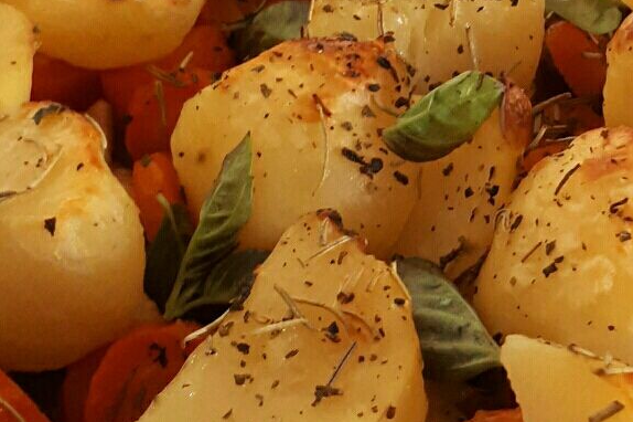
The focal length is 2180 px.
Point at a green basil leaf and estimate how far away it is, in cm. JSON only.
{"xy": [214, 228], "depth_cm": 40.4}
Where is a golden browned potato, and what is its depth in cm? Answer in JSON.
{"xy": [290, 392], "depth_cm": 36.9}
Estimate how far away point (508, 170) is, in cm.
42.4
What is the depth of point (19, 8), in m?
0.442
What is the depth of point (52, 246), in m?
0.388
